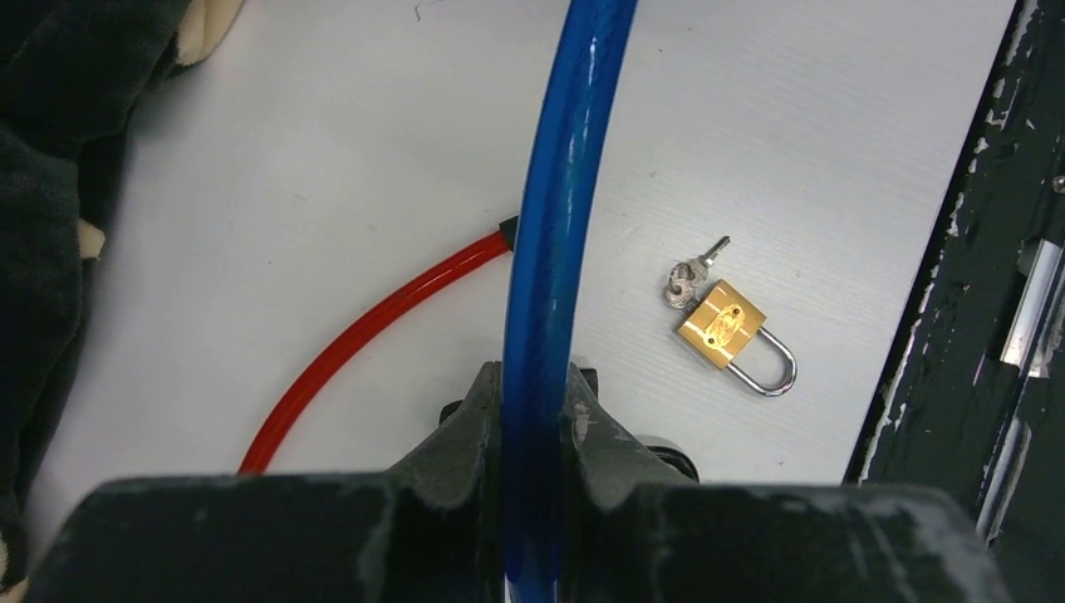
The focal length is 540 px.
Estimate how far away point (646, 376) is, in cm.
28.5
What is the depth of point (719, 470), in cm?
28.1
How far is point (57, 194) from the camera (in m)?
0.25
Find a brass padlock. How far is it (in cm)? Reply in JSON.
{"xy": [719, 329], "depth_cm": 27.5}
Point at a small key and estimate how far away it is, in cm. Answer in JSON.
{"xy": [690, 275], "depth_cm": 28.8}
